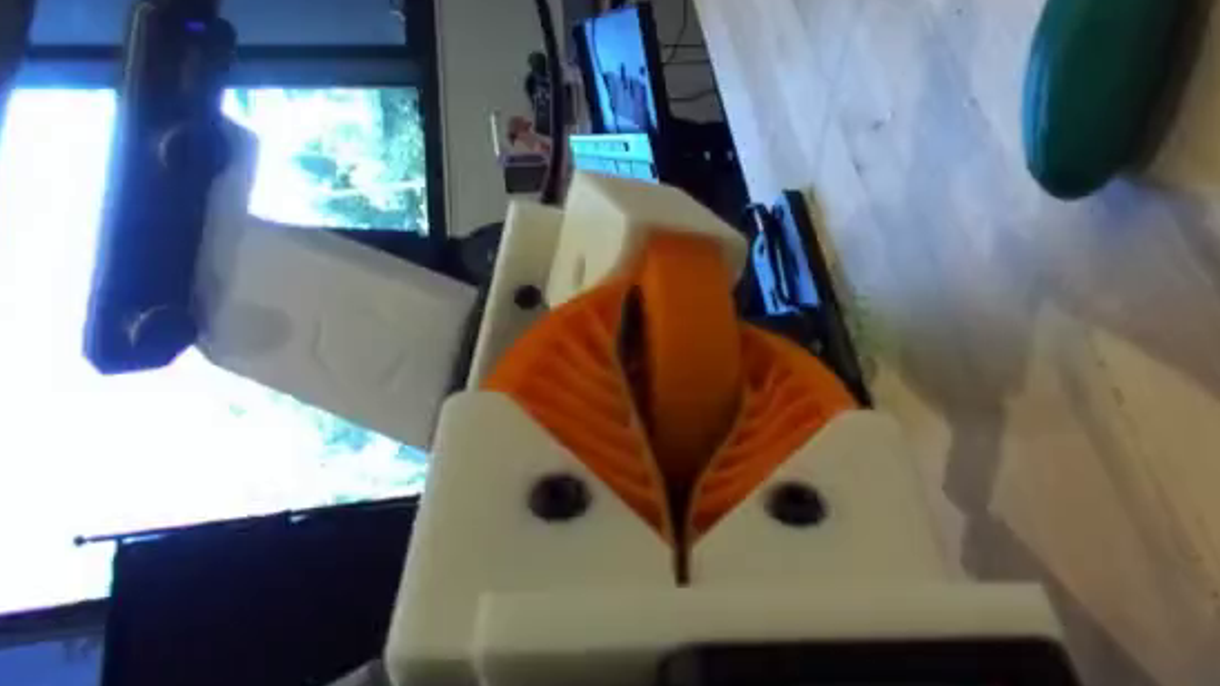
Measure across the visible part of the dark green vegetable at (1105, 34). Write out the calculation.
Actual size ≈ 4.0 cm
Opposite edges: (1042, 11), (1183, 64)
Size in the image = sqrt((1183 - 1042)^2 + (64 - 11)^2) = 151 px
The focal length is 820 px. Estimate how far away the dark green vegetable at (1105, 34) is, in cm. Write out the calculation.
Depth = focal length * actual size / size in the image = 820 * 4.0 / 151 = 21.7 cm
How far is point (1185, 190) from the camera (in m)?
0.220
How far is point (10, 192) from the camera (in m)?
2.440
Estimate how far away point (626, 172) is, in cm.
82.5
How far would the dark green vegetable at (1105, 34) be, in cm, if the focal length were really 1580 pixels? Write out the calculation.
Depth = focal length * actual size / size in the image = 1580 * 4.0 / 151 = 41.9 cm
